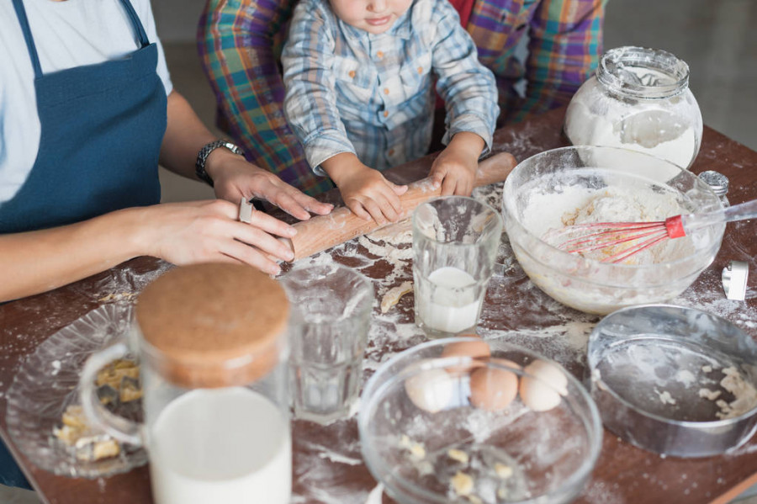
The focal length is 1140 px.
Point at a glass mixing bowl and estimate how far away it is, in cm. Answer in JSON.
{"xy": [569, 198], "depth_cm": 133.0}
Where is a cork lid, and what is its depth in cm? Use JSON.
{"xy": [213, 324], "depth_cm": 91.4}
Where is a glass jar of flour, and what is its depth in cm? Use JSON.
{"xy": [638, 105], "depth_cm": 135.1}
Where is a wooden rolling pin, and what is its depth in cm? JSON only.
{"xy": [358, 226], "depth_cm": 129.5}
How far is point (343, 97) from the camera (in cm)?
162.6
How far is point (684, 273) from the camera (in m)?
1.152
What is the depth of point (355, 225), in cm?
129.3
